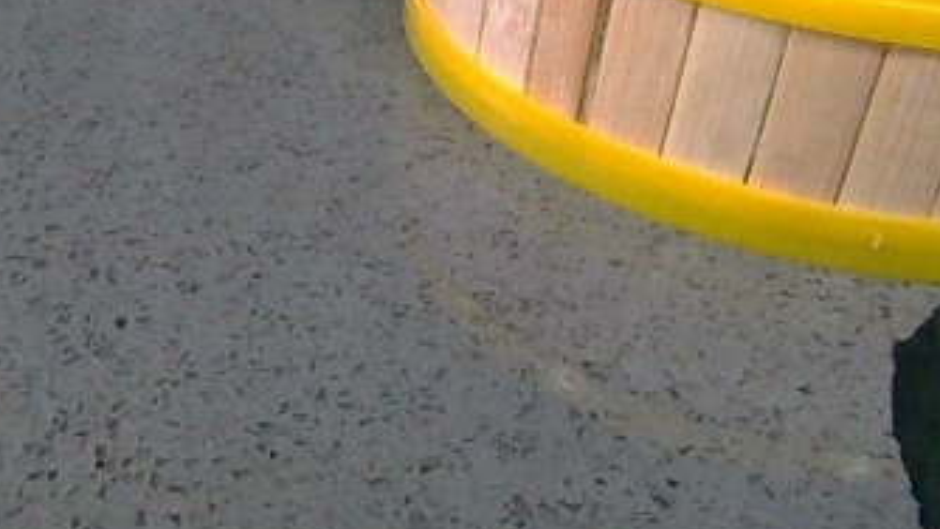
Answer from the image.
jaw tips to the basket at (x=924, y=105) forward along the tool axis ... 11 cm
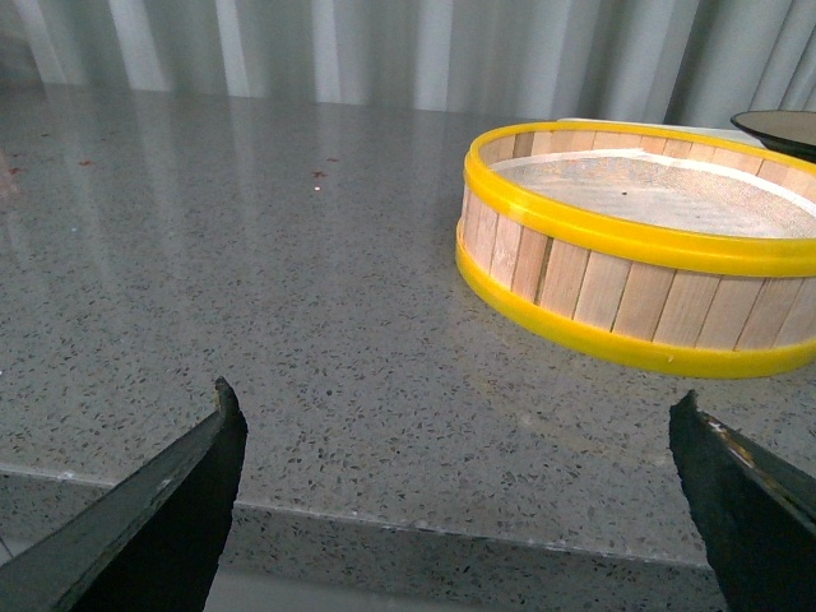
jaw tips to the basket at (x=686, y=279) forward along the tool axis ... 11 cm
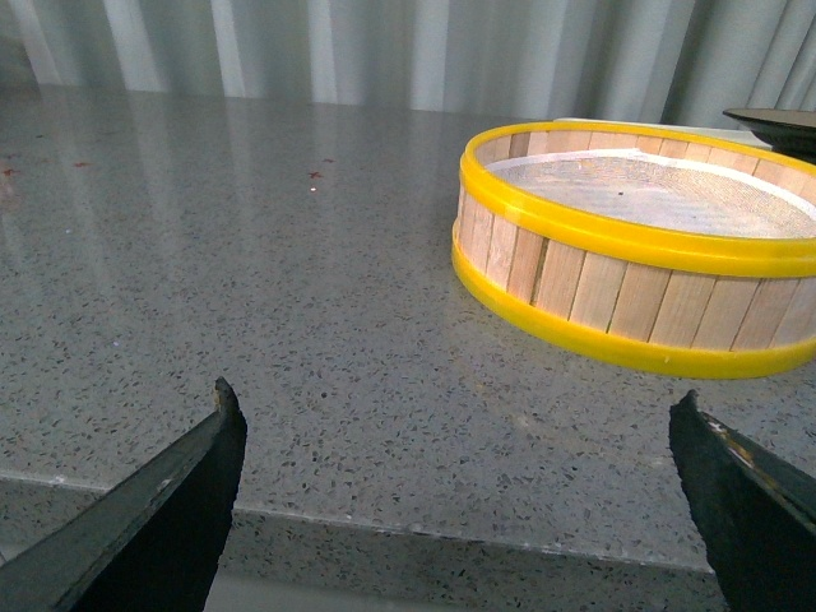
jaw tips to the basket at (x=692, y=302) forward along the tool axis ... 11 cm
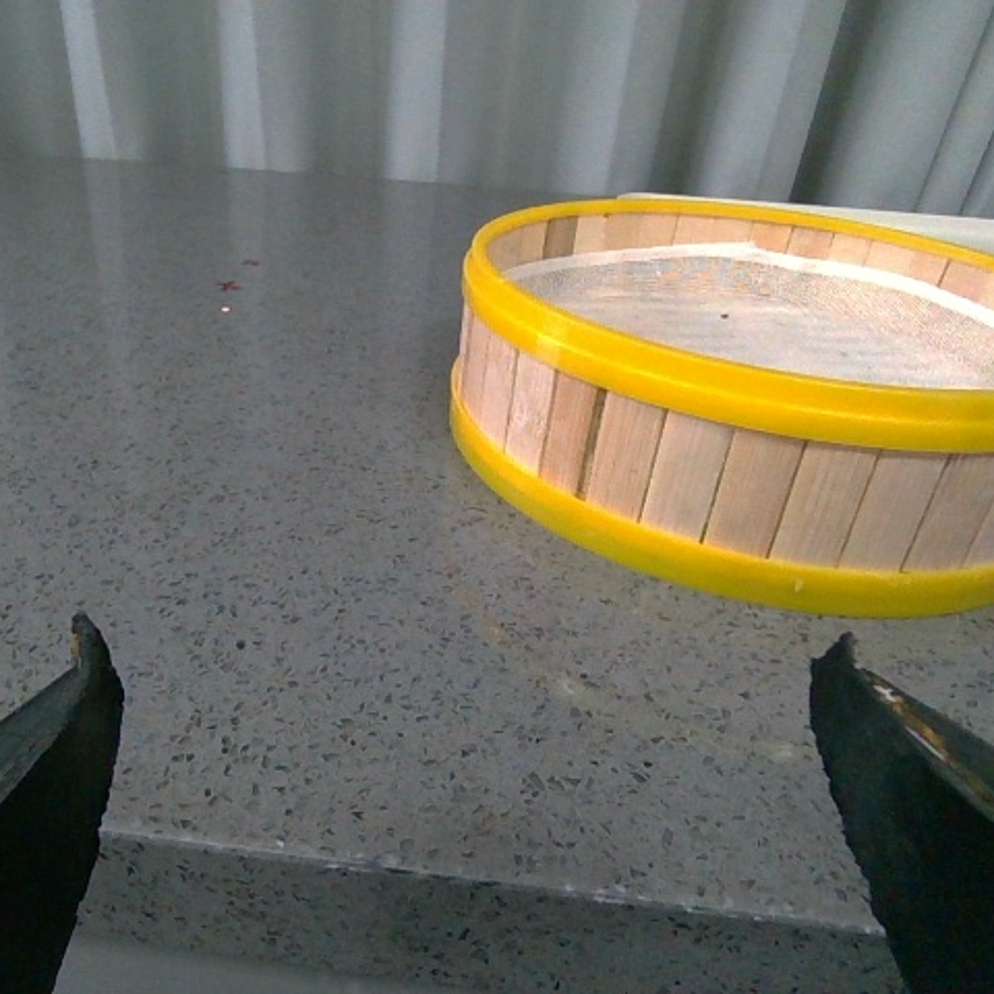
jaw tips to the basket at (x=825, y=491) forward along the tool axis ... 11 cm
